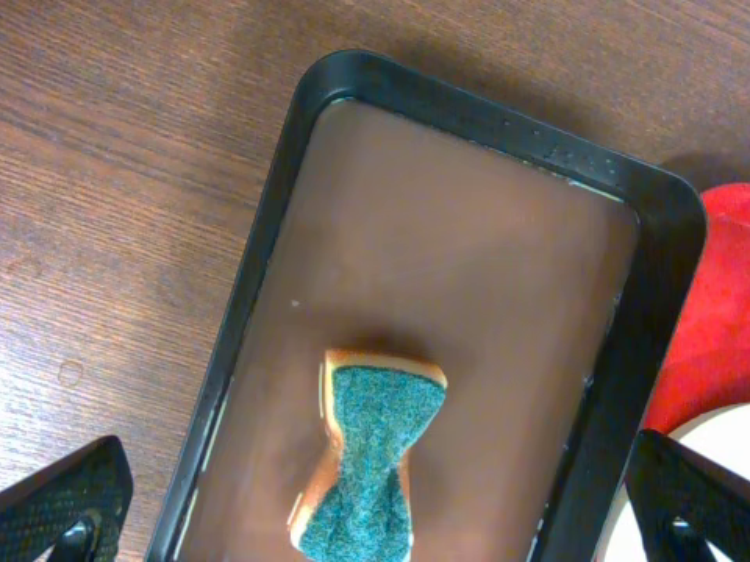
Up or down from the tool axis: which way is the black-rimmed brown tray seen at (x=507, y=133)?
Up.
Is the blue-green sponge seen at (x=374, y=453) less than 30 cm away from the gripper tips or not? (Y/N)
Y.
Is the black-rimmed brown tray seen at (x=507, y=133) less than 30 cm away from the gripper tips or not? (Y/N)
Y.
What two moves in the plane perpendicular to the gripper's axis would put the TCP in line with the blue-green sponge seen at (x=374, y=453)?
0.3 cm to the left and 9.3 cm down.
